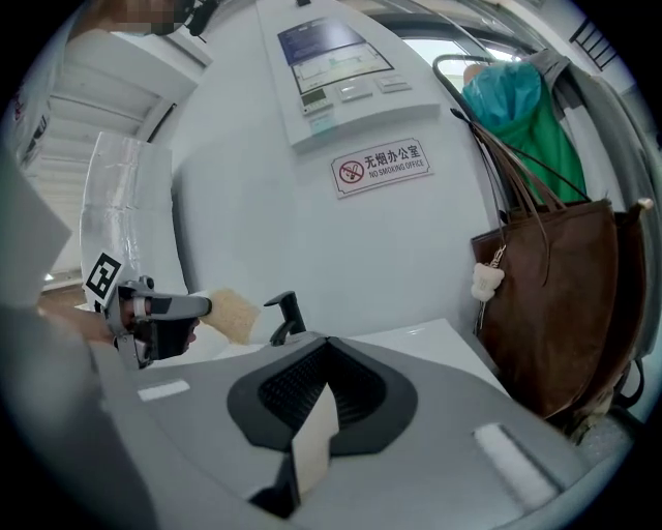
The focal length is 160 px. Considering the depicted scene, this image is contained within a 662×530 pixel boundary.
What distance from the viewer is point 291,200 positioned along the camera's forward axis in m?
0.419

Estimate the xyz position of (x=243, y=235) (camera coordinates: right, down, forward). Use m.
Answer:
(-0.280, -0.085, 0.465)

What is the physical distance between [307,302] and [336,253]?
0.538 ft

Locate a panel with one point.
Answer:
[331, 62]

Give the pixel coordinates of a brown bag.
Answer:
[548, 300]

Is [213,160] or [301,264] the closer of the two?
[301,264]

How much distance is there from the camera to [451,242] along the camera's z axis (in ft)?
1.088

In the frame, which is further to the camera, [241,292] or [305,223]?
[241,292]

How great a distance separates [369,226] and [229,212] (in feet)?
1.513

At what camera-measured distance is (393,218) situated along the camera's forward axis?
1.189ft

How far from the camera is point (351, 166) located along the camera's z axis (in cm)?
37.3

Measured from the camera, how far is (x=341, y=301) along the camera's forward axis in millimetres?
412

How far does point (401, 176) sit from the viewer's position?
346mm

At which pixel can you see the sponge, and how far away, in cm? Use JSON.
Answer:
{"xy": [233, 314], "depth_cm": 17.8}

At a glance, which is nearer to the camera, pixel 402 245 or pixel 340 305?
pixel 402 245

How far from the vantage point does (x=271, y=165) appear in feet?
1.380

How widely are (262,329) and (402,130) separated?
74.0 cm

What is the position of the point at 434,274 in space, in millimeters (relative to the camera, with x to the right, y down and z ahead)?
(262, 33, 350)

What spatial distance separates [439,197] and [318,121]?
0.368m

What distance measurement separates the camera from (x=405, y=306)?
0.374 m
